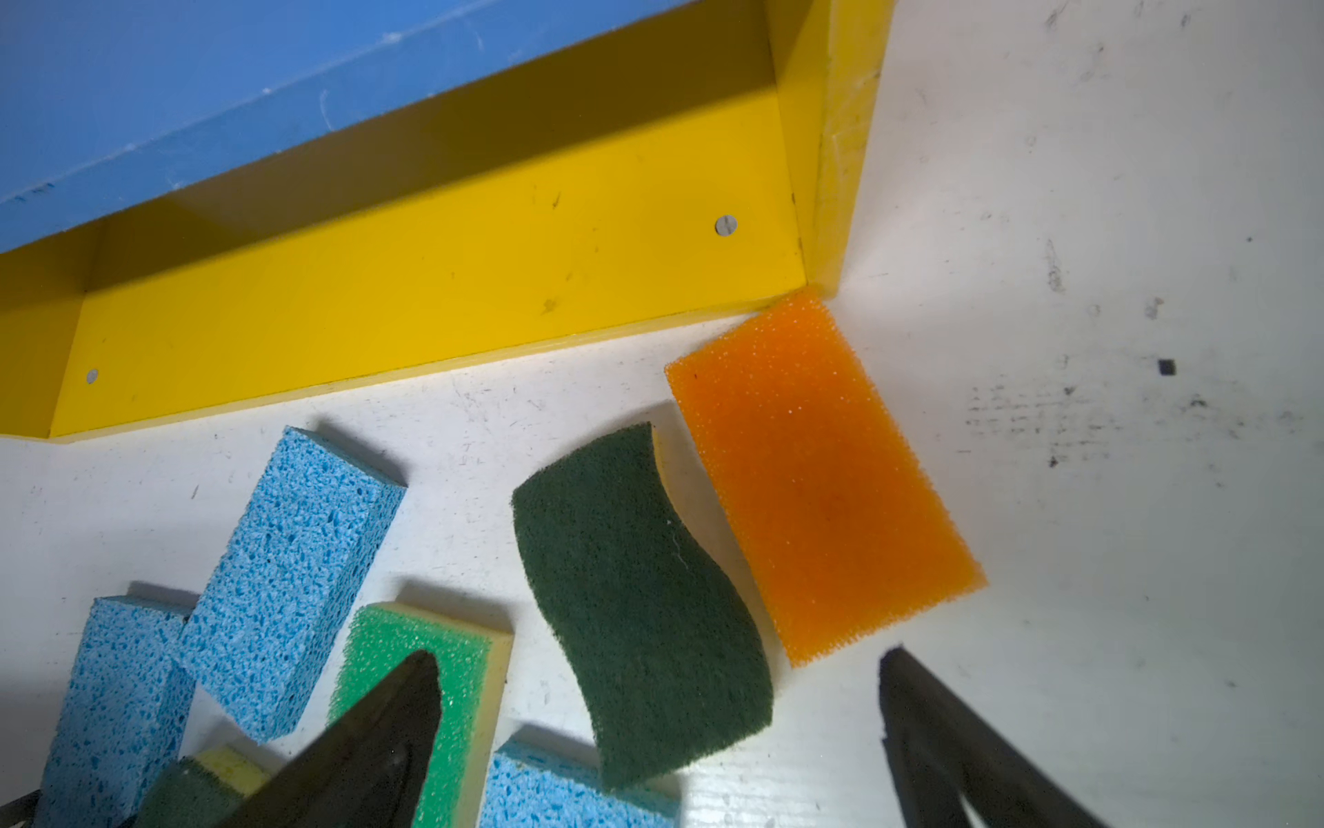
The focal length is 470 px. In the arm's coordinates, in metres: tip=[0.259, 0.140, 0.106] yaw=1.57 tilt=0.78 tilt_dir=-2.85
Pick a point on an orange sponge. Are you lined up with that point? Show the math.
Orange sponge: at (857, 553)
Going straight down, the gripper lands at: (713, 617)
Error right in the image ≈ 0.049 m
Error up in the image ≈ 0.020 m
Image right, in the arm's axes = (cos(yaw), sin(yaw)) = (cos(1.57), sin(1.57)) = (0.001, 1.000)
Image up, in the arm's axes = (-sin(yaw), cos(yaw)) = (-1.000, 0.001)
Move = error right × image right + error up × image up = 0.049 × (0.001, 1.000) + 0.020 × (-1.000, 0.001) = (-0.020, 0.049) m
New position = tip + move = (0.259, 0.140) + (-0.020, 0.049) = (0.239, 0.189) m
Length of the move = √((-0.020)² + 0.049²) = 0.053 m
Lined up (within 0.02 m)? 0.053 ≥ 0.02, so no
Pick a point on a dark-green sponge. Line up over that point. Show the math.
Dark-green sponge: at (645, 613)
Going straight down, the gripper lands at: (713, 617)
Error right in the image ≈ -0.025 m
Error up in the image ≈ 0.001 m
Image right, in the arm's axes = (cos(yaw), sin(yaw)) = (cos(1.57), sin(1.57)) = (0.001, 1.000)
Image up, in the arm's axes = (-sin(yaw), cos(yaw)) = (-1.000, 0.001)
Move = error right × image right + error up × image up = -0.025 × (0.001, 1.000) + 0.001 × (-1.000, 0.001) = (-0.001, -0.025) m
New position = tip + move = (0.259, 0.140) + (-0.001, -0.025) = (0.258, 0.115) m
Length of the move = √((-0.001)² + (-0.025)²) = 0.025 m
Already lined up (within 0.02 m)? 0.025 ≥ 0.02, so no
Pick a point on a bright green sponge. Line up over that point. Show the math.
Bright green sponge: at (393, 631)
Going straight down, the gripper lands at: (713, 617)
Error right in the image ≈ -0.140 m
Error up in the image ≈ -0.009 m
Image right, in the arm's axes = (cos(yaw), sin(yaw)) = (cos(1.57), sin(1.57)) = (0.001, 1.000)
Image up, in the arm's axes = (-sin(yaw), cos(yaw)) = (-1.000, 0.001)
Move = error right × image right + error up × image up = -0.140 × (0.001, 1.000) + (-0.009) × (-1.000, 0.001) = (0.009, -0.140) m
New position = tip + move = (0.259, 0.140) + (0.009, -0.140) = (0.268, 0.000) m
Length of the move = √(0.009² + (-0.140)²) = 0.140 m
Already lined up (within 0.02 m)? 0.140 ≥ 0.02, so no
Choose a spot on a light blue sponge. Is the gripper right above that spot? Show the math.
Light blue sponge: at (287, 579)
Going straight down, the gripper lands at: (713, 617)
Error right in the image ≈ -0.211 m
Error up in the image ≈ 0.009 m
Image right, in the arm's axes = (cos(yaw), sin(yaw)) = (cos(1.57), sin(1.57)) = (0.001, 1.000)
Image up, in the arm's axes = (-sin(yaw), cos(yaw)) = (-1.000, 0.001)
Move = error right × image right + error up × image up = -0.211 × (0.001, 1.000) + 0.009 × (-1.000, 0.001) = (-0.009, -0.211) m
New position = tip + move = (0.259, 0.140) + (-0.009, -0.211) = (0.250, -0.071) m
Length of the move = √((-0.009)² + (-0.211)²) = 0.211 m
Lined up (within 0.02 m)? 0.211 ≥ 0.02, so no
